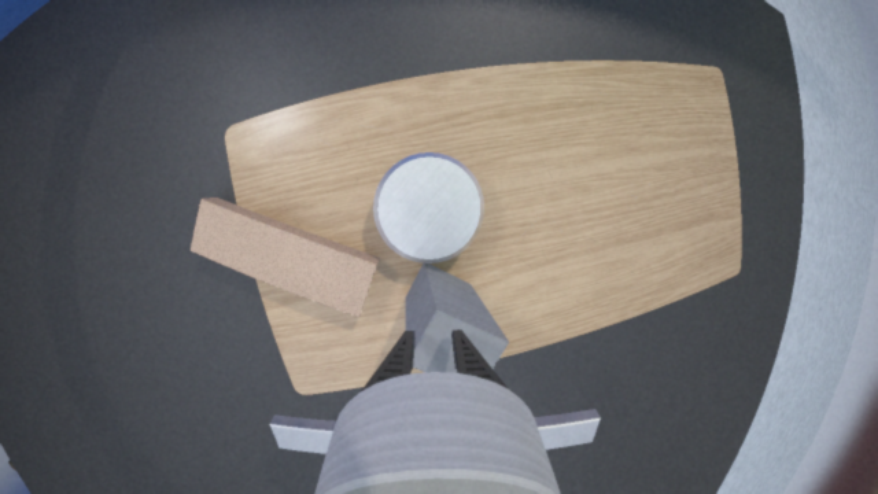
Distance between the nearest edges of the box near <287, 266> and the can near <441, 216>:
0.017 m
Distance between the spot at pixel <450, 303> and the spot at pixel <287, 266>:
0.141 m
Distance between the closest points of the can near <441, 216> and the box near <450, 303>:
0.005 m
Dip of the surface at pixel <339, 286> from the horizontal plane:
0 degrees
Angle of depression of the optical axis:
79 degrees
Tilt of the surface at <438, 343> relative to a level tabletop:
0 degrees
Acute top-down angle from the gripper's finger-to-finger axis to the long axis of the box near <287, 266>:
21 degrees
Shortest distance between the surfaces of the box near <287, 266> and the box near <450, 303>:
0.032 m
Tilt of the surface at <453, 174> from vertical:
90 degrees
